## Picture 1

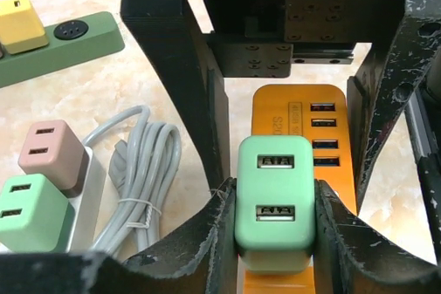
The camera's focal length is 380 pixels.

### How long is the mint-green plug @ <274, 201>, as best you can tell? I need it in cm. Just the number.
4.9

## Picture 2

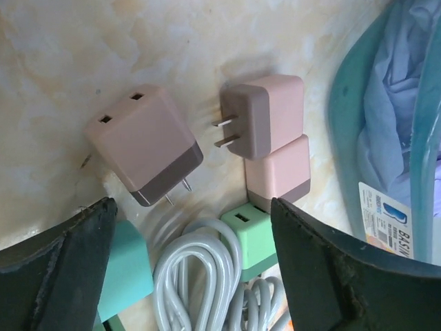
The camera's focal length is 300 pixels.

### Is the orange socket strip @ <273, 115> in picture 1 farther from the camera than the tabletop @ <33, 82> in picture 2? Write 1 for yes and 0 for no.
1

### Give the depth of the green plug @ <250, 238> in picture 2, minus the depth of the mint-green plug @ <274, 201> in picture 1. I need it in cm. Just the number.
7.7

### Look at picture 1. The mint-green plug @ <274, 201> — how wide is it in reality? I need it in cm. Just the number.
2.5

